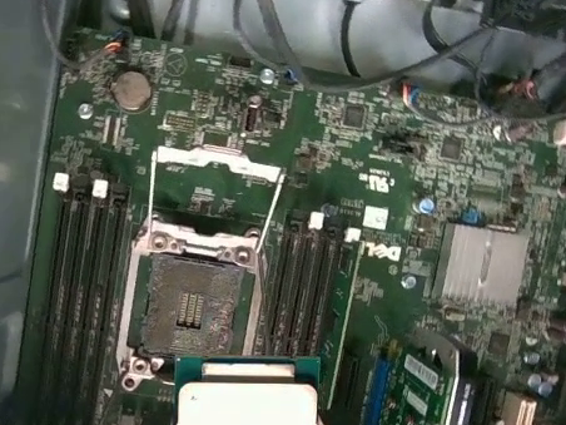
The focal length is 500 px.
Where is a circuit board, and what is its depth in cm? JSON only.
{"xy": [386, 188], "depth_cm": 28.2}
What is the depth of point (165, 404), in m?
0.286
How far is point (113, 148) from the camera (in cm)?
27.5
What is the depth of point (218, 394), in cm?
14.4
